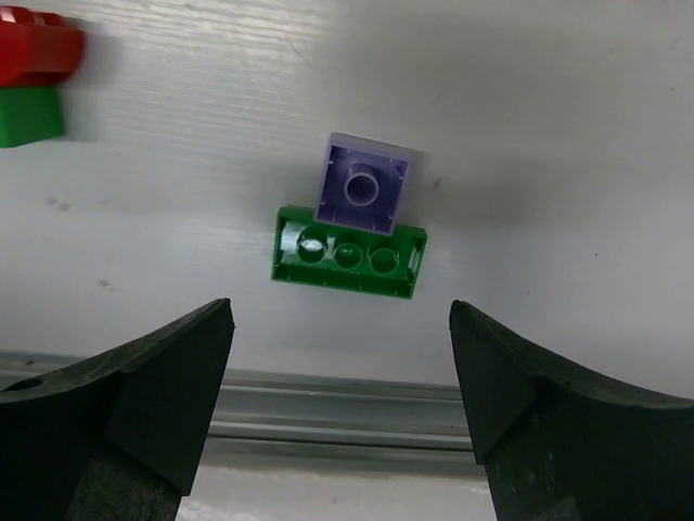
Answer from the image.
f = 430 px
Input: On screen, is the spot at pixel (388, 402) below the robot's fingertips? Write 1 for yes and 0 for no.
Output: 1
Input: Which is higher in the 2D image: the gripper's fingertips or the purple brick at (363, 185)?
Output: the purple brick at (363, 185)
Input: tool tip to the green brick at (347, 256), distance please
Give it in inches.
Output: 1.7
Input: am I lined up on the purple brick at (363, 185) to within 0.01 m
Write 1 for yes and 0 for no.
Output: 0
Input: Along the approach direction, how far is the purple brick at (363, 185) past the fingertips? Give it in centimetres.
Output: 4.5
